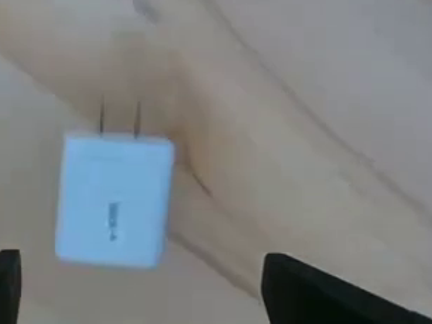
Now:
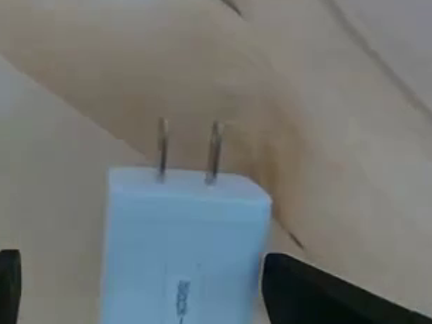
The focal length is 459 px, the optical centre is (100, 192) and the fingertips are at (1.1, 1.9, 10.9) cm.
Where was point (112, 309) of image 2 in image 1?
[65, 224]
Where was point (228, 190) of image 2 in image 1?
[145, 141]
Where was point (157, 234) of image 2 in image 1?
[96, 170]
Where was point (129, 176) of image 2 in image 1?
[78, 133]
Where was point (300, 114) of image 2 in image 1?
[202, 94]
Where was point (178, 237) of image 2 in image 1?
[110, 171]
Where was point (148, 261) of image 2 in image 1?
[90, 189]
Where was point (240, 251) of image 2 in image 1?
[154, 183]
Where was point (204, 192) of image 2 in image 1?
[130, 144]
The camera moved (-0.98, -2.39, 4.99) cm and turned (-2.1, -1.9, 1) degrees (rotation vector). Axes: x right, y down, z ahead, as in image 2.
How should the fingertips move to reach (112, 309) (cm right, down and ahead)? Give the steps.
Same point in image 1: (65, 224)
Lens distortion: small
Without the rotation = (65, 224) rotated by (2.1, 1.9, -1) degrees = (81, 208)
Shift in y = 208 - 309 = -101 px
Pixels from centre = 208 - 192 = 16 px
Depth = (focal length × move down - pixels from centre × move ahead) / shift = (459 × (-2.39) - 16 × 4.99) / (-101) = (-1097.01 - 79.84) / (-101) = -1176.85 / (-101) = 11.7 cm
Right of the camera = (x - centre x) × depth / focal length = (112 - 100) × 11.7 / 459 = 0.3 cm
Down from the camera = (y - centre y) × depth / focal length = (309 - 192) × 11.7 / 459 = 3.0 cm
From the fingertips = (right, down, depth) - fingertips = (0.3, 3.0, 11.7) - (1.1, 1.9, 10.9) = (-0.8, 1.1, 0.8) cm
Between the fingers? maybe
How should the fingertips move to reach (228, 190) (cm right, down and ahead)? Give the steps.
Same point in image 1: (145, 141)
Lens distortion: small
Without the rotation = (145, 141) rotated by (2.1, 1.9, -1) degrees = (160, 123)
Shift in x = 160 - 228 = -68 px
Pixels from centre = 160 - 100 = 60 px
Depth = (focal length × move right - pixels from centre × move ahead) / shift = (459 × (-0.98) - 60 × 4.99) / (-68) = (-449.82 - 299.4) / (-68) = -749.22 / (-68) = 11.0 cm
Right of the camera = (x - centre x) × depth / focal length = (228 - 100) × 11.0 / 459 = 3.1 cm
Down from the camera = (y - centre y) × depth / focal length = (190 - 192) × 11.0 / 459 = 0.0 cm
From the fingertips = (right, down, depth) - fingertips = (3.1, 0.0, 11.0) - (1.1, 1.9, 10.9) = (2.0, -1.9, 0.1) cm
Between the fingers? maybe
